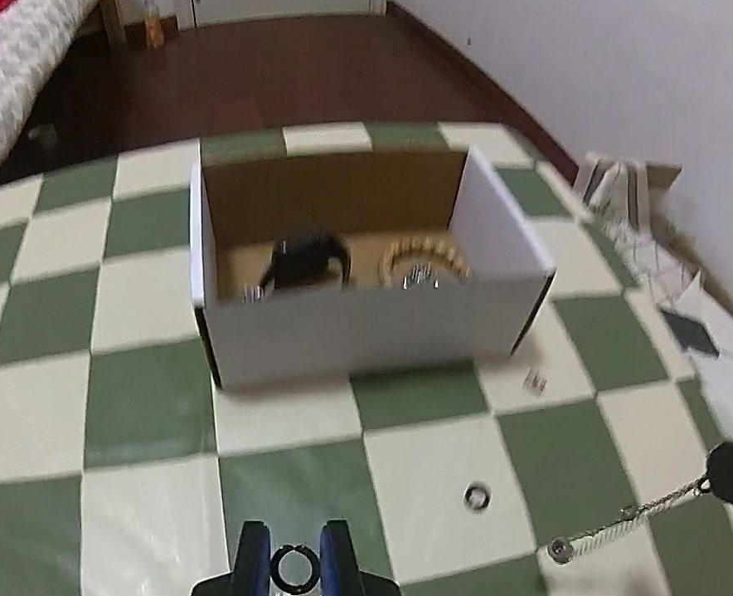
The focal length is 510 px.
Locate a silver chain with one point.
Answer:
(628, 518)

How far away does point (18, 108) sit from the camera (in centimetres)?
60.6

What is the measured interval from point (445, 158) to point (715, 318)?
2.269ft

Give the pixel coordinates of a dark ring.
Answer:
(478, 495)

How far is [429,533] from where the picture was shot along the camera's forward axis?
0.752ft

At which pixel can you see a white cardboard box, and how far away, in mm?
(370,319), 253 mm

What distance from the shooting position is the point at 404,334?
0.27 m

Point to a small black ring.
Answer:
(293,567)

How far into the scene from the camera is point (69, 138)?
1301 mm

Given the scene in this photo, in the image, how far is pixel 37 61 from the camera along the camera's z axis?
0.72 metres

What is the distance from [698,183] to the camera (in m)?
0.85

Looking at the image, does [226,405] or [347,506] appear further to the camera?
[226,405]

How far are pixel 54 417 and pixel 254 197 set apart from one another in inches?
7.32

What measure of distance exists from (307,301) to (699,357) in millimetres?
698

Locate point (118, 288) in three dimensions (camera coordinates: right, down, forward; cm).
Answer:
(-16.6, -1.2, 31.7)

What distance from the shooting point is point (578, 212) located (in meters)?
0.43

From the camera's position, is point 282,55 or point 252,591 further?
point 282,55

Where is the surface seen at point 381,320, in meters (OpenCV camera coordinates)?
(0.007, 0.011, 0.255)

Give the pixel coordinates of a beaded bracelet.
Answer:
[424, 252]

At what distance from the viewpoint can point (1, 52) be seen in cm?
66.2

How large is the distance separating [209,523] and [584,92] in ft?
4.24

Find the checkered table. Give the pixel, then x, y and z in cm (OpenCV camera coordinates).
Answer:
(89, 419), at (-15.5, 6.4, 24.9)

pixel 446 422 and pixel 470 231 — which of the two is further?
pixel 470 231
